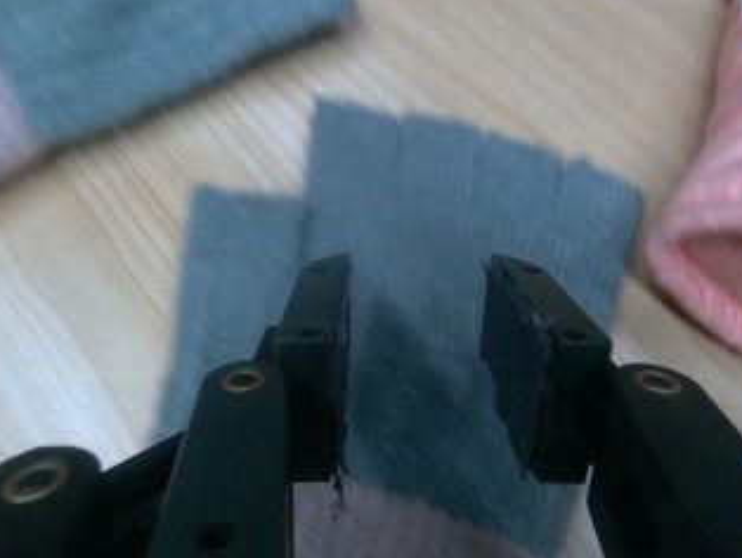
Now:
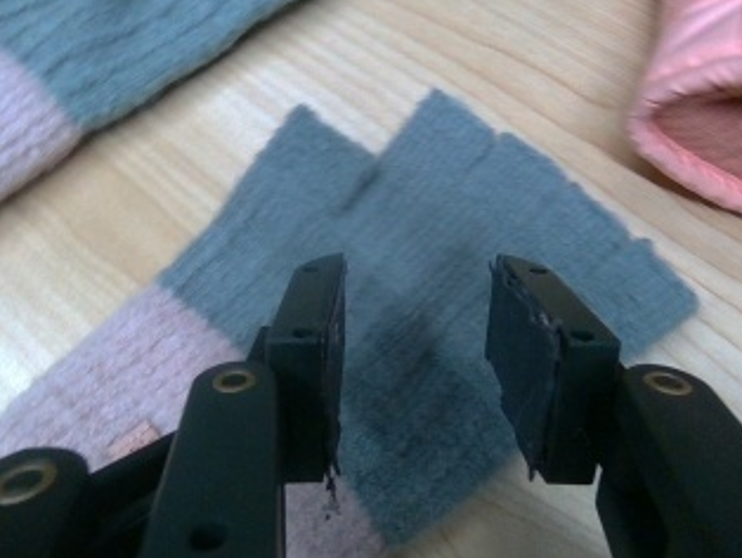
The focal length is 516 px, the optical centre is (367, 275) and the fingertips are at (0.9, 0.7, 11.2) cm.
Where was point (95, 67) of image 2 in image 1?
[73, 78]
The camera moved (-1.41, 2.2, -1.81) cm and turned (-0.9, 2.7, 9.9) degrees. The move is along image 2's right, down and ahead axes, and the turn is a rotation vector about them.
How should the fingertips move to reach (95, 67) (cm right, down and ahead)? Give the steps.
In image 1: (73, 78)
Lens distortion: small
Corrected for the turn = (73, 78) rotated by (0.9, -2.7, -9.9) degrees = (7, 120)
Shift in x = 7 - 95 = -88 px
Pixels from centre = 7 - 367 = -360 px
Depth = (focal length × move right - pixels from centre × move ahead) / shift = (516 × (-1.41) - (-360) × (-1.81)) / (-88) = (-727.56 - 651.6) / (-88) = -1379.16 / (-88) = 15.7 cm
Right of the camera = (x - centre x) × depth / focal length = (95 - 367) × 15.7 / 516 = -8.3 cm
Down from the camera = (y - centre y) × depth / focal length = (67 - 275) × 15.7 / 516 = -6.3 cm
From the fingertips = (right, down, depth) - fingertips = (-8.3, -6.3, 15.7) - (0.9, 0.7, 11.2) = (-9.2, -7.0, 4.5) cm
Between the fingers? no
